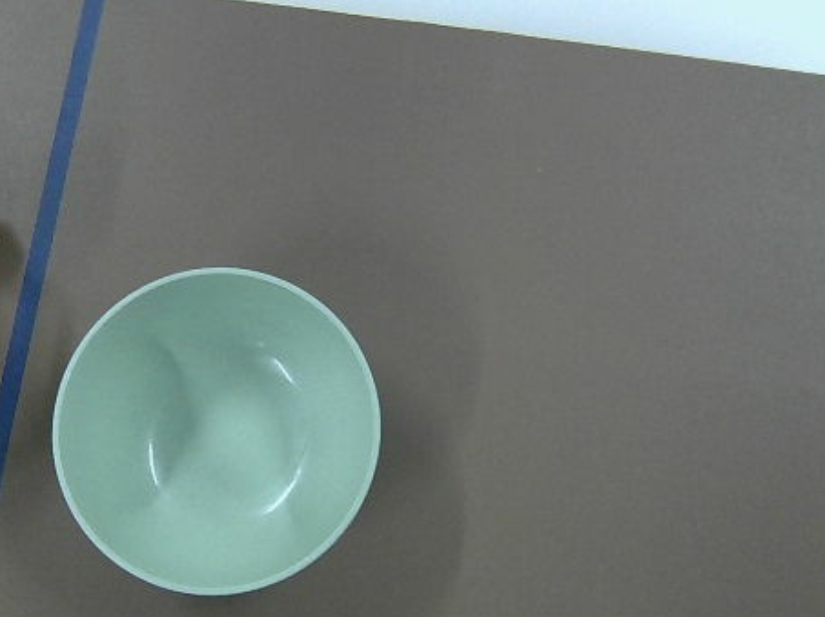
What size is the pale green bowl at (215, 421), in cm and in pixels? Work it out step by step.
True size ≈ 13.3 cm
Opposite edges: (216, 268), (216, 594)
Apparent size = 594 - 268 = 326 px
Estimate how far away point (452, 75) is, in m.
0.425
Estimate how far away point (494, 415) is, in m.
0.399
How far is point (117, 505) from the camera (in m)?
0.362
